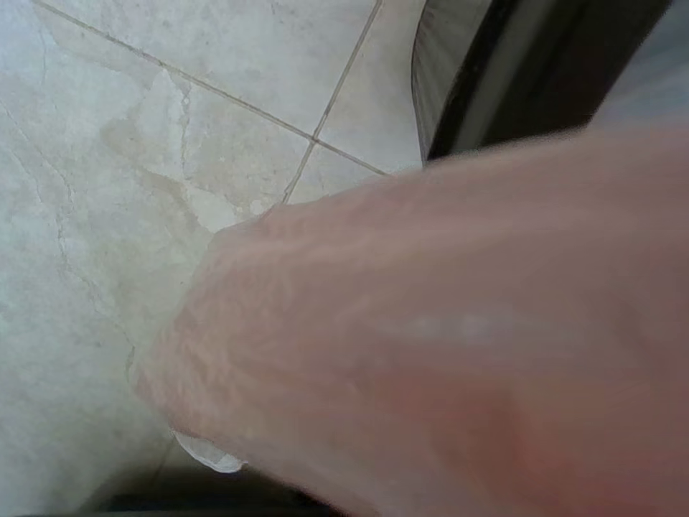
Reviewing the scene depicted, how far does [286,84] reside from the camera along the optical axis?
1.038 ft

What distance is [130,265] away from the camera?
0.39 m

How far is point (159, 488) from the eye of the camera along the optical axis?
517 mm

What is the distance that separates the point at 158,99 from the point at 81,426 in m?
0.35

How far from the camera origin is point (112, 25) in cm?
30.9

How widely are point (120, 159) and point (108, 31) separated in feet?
0.28

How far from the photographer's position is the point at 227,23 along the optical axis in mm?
304

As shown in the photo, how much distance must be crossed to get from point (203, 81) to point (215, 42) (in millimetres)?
26

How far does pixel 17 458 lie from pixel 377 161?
1.615 ft

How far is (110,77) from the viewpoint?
0.33 meters

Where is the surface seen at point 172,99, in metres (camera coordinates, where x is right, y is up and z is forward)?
(-0.117, 0.109, 0.328)

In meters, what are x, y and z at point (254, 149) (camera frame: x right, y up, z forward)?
(-0.064, 0.078, 0.339)

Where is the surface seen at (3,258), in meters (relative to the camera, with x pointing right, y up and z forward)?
(-0.276, 0.000, 0.394)

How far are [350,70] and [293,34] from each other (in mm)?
42

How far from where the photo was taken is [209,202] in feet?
1.19

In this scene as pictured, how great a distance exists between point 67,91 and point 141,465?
383 mm

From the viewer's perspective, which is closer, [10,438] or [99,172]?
[99,172]

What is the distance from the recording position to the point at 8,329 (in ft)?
1.40

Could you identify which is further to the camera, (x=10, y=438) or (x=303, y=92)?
(x=10, y=438)

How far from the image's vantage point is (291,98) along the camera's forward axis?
32.0 centimetres

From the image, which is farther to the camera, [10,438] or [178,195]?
[10,438]
